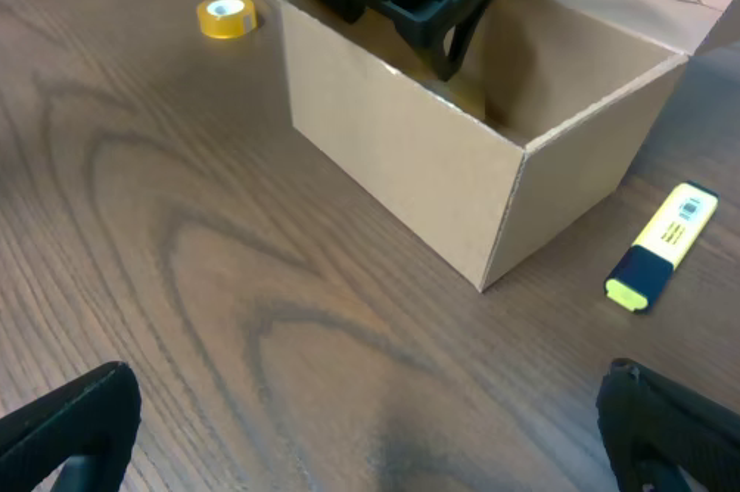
What left-right and up-down translation of the end effector aligns it with the lid, leaving depth alone? -> 6.7 in right, 2.9 in up
The yellow tape roll: does the gripper go up or down in its camera picture to point straight at it? -> up
Can you see if the yellow highlighter is left of the fingertips? Yes or no? -> no
Is the yellow tape roll to the gripper's left or to its right? -> left
What's the depth of the yellow tape roll in this frame? -> 17.8 in
Would the yellow highlighter remain out ahead of the end effector after it moves 10 in forward? Yes or no? -> no
